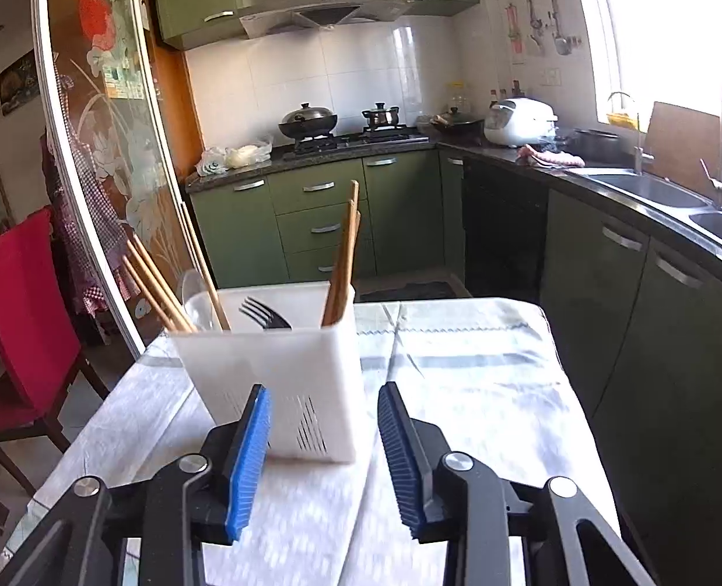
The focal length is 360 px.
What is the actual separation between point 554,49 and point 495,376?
1.698 metres

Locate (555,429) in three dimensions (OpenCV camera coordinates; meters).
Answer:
(0.196, 0.130, 0.299)

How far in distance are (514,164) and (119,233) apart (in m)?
1.295

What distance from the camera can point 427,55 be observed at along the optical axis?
1.940 meters

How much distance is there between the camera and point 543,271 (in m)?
1.062

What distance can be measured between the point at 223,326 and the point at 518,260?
115.6cm

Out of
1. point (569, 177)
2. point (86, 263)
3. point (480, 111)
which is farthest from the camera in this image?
point (480, 111)

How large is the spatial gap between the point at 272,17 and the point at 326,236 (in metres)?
1.243

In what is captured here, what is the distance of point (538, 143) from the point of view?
129.0cm

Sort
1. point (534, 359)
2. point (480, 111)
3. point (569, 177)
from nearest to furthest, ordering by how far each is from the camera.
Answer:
point (534, 359)
point (569, 177)
point (480, 111)

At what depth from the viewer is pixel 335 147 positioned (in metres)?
1.782

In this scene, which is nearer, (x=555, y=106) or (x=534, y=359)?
(x=534, y=359)

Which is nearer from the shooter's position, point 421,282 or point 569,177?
point 569,177

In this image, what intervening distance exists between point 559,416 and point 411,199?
161.5 centimetres

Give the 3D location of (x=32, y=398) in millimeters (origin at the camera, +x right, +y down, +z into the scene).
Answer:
(-993, 317, 715)

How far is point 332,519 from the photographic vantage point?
0.254 metres

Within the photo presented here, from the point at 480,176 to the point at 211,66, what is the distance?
169.1 cm

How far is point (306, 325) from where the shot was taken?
287mm

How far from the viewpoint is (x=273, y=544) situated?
23.4cm

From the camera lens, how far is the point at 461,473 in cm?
7.3

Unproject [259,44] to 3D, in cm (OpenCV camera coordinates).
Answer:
(-55.9, -152.2, 173.6)

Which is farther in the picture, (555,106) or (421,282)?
(421,282)

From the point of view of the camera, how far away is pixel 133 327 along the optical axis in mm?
921
